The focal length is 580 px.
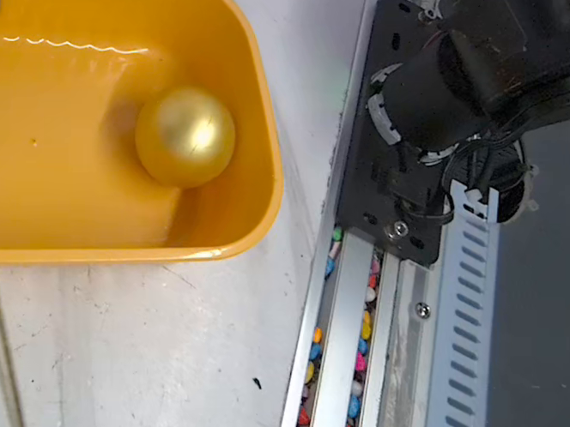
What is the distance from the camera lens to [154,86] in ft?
1.246

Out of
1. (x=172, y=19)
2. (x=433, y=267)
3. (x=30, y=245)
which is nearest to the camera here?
(x=30, y=245)

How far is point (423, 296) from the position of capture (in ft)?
1.484

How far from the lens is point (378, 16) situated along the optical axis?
1.662ft

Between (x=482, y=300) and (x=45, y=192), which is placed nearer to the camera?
(x=45, y=192)

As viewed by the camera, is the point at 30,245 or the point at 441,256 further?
the point at 441,256

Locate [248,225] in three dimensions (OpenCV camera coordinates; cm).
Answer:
(-2.0, 0.6, 32.1)

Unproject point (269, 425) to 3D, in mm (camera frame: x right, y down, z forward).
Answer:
(-13, 113, 362)

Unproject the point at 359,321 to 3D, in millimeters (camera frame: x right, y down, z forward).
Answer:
(40, 64, 423)

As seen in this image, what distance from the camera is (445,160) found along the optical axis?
1.595 feet

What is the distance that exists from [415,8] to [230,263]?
27.3cm

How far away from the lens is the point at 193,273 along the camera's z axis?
1.188 ft

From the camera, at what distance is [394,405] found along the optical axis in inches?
16.33

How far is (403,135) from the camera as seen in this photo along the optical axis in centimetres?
45.4

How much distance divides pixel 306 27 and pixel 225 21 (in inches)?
5.10

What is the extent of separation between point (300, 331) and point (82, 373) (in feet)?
0.466

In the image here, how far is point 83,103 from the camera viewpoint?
34.8 centimetres

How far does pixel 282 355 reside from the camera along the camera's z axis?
38.1 cm

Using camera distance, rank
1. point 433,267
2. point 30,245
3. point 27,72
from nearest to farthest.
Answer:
point 30,245 → point 27,72 → point 433,267

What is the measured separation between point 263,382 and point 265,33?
0.234 metres

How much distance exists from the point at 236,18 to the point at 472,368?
264 mm

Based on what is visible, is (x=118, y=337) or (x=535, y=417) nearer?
(x=118, y=337)

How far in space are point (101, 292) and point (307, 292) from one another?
5.38 inches
